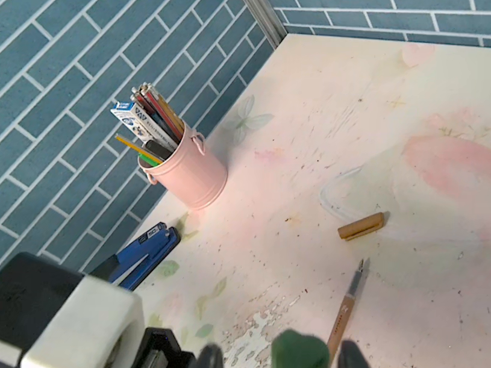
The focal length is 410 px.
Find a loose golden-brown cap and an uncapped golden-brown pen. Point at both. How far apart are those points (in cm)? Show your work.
Loose golden-brown cap: at (361, 226), depth ≈ 49.4 cm
Uncapped golden-brown pen: at (347, 305), depth ≈ 44.7 cm
Offset across the image ≈ 7.5 cm
Depth offset = 49.4 - 44.7 = 4.7 cm
Total distance = √(offset across the image² + depth offset²) = √(7.5² + 4.7²) = 8.9 cm
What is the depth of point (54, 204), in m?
0.675
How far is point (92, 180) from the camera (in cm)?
70.9
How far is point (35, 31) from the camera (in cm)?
61.2
